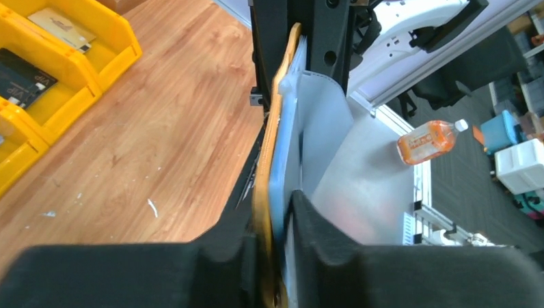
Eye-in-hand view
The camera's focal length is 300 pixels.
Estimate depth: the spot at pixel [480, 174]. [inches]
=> Somewhere near 121.6in.
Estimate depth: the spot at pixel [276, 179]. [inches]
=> Somewhere near 4.2in.
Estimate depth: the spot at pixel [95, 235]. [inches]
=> Somewhere near 17.3in.
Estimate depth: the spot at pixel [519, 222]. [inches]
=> Somewhere near 123.1in.
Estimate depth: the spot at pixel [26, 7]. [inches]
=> Somewhere near 19.0in.
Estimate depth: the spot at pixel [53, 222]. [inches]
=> Somewhere near 16.5in.
